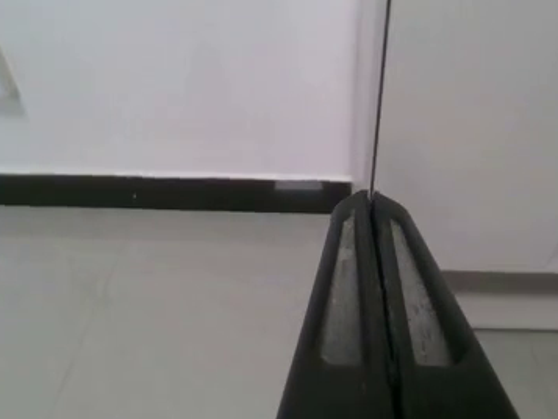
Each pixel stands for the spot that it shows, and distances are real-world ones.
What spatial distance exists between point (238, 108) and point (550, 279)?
46.3 centimetres

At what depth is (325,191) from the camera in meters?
0.740

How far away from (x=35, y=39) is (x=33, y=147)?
0.522 feet

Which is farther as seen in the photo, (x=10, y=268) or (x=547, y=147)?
(x=10, y=268)

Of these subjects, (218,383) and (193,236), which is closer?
(218,383)

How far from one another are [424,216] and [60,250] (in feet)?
1.697

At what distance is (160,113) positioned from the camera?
27.39 inches

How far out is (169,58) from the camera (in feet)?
2.132

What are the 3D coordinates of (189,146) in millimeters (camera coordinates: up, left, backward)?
(87, 123, -720)

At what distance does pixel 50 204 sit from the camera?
2.579 feet

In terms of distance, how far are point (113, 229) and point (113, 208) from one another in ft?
0.126

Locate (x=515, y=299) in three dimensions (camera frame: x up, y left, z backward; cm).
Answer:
(-11.7, -30.5, -62.8)

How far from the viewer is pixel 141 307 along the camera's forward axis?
66.7 cm

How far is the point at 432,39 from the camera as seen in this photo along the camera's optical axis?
38.2 cm

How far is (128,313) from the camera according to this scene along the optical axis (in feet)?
2.173

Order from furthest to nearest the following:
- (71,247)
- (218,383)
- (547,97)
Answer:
(71,247) → (218,383) → (547,97)

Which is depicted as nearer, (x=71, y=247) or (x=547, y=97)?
(x=547, y=97)

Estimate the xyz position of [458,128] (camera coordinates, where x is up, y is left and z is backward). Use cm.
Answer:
(7.0, -15.5, -42.9)

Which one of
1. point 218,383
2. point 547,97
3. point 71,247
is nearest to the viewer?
point 547,97

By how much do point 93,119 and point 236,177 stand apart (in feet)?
0.672

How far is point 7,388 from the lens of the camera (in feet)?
1.974

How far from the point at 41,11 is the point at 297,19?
0.302 meters

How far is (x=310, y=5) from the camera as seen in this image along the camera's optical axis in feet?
1.950
